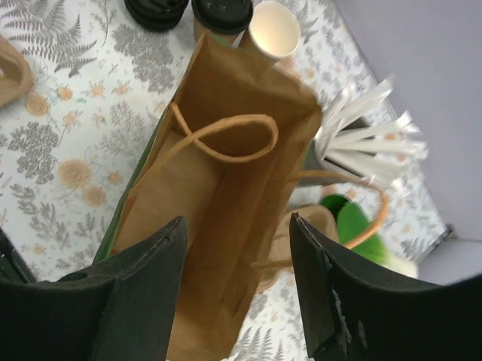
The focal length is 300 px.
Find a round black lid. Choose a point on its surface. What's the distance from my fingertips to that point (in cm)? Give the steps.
Where the fingertips would meet: at (238, 221), depth ≈ 14.9 cm
Round black lid: at (227, 16), depth ≈ 40.3 cm
Ahead = object depth - fingertip depth = 40.3 - 14.9 = 25.4 cm
Right of the fingertips ≈ -1.8 cm
Down from the fingertips ≈ -24.8 cm
Distance = √(ahead² + right² + down²) = √(25.4² + (-1.8)² + (-24.8)²) = 35.5 cm
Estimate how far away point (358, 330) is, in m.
0.063
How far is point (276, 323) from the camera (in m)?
0.508
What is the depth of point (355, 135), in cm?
42.0
